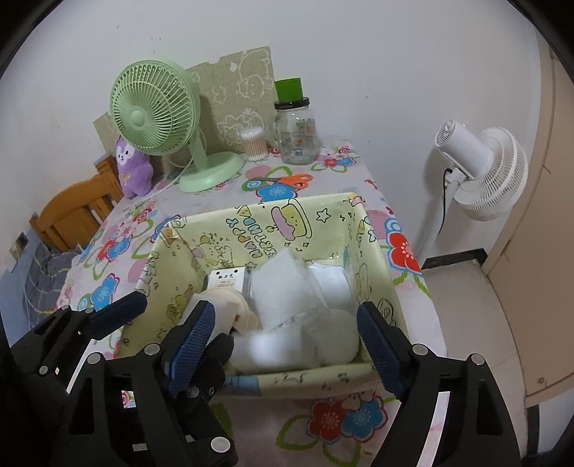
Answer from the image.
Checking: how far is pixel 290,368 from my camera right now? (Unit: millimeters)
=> Roughly 144 mm.
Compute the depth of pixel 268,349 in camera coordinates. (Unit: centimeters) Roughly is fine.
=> Close to 15 cm.
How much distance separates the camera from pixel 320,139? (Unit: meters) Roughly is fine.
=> Pixel 320,139 sits about 0.54 m away.
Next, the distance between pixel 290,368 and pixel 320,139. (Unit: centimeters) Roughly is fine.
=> 56 cm or so.
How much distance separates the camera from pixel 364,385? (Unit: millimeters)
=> Estimated at 96 mm.
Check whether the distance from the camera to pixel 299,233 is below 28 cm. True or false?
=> True
